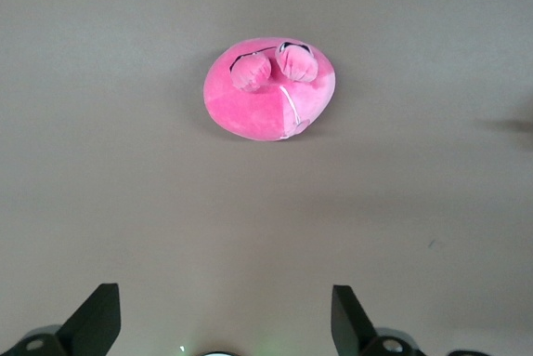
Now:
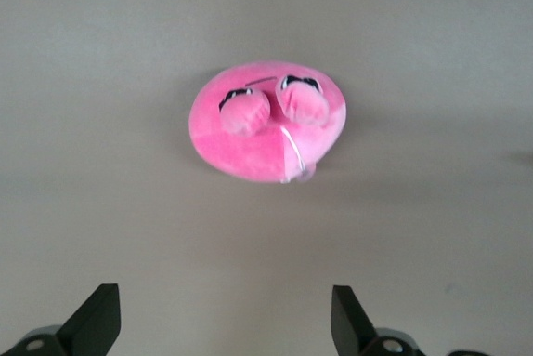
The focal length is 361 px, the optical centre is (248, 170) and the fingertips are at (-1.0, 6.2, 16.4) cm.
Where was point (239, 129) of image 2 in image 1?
[246, 84]
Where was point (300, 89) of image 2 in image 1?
[294, 50]
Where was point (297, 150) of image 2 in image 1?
[294, 106]
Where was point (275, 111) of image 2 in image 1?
[275, 72]
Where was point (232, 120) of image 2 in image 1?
[241, 75]
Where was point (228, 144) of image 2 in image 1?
[237, 104]
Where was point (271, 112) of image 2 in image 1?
[272, 73]
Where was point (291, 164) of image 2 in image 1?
[289, 120]
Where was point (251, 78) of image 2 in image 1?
[255, 48]
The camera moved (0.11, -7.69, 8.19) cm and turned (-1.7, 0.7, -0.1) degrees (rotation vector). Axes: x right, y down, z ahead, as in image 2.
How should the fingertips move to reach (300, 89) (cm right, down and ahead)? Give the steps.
Match in image 1: (294, 50)
Lens distortion: small
Without the rotation = (294, 50) rotated by (1.7, -0.7, 0.1) degrees = (290, 38)
Disparity in y = 38 − 89 = -51 px
Pixels from centre = 38 − 170 = -132 px
Depth = (focal length × move down − pixels from centre × move ahead) ÷ disparity = (361 × (-7.69) − (-132) × 8.19) ÷ (-51) = (-2776.09 − (-1081.08)) ÷ (-51) = -1695.01 ÷ (-51) = 33.2 cm
Right of the camera = (x − centre x) × depth ÷ focal length = (300 − 248) × 33.2 ÷ 361 = 4.8 cm
Down from the camera = (y − centre y) × depth ÷ focal length = (89 − 170) × 33.2 ÷ 361 = -7.4 cm
Offset = (right, down, depth) − fingertips = (4.8, -7.4, 33.2) − (-1.0, 6.2, 16.4) = (5.8, -13.6, 16.8) cm
If I closed now, would that point be between the fingertips? no
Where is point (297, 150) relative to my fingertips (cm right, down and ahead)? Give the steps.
Match in image 1: (294, 106)
Lens distortion: small
Without the rotation = (294, 106) rotated by (1.7, -0.7, 0.1) degrees = (290, 95)
Disparity in y = 95 − 150 = -55 px
Pixels from centre = 95 − 170 = -75 px
Depth = (focal length × move down − pixels from centre × move ahead) ÷ disparity = (361 × (-7.69) − (-75) × 8.19) ÷ (-55) = (-2776.09 − (-614.25)) ÷ (-55) = -2161.84 ÷ (-55) = 39.3 cm
Right of the camera = (x − centre x) × depth ÷ focal length = (297 − 248) × 39.3 ÷ 361 = 5.3 cm
Down from the camera = (y − centre y) × depth ÷ focal length = (150 − 170) × 39.3 ÷ 361 = -2.2 cm
Offset = (right, down, depth) − fingertips = (5.3, -2.2, 39.3) − (-1.0, 6.2, 16.4) = (6.3, -8.4, 22.9) cm
If I closed now, would that point be between the fingertips? no
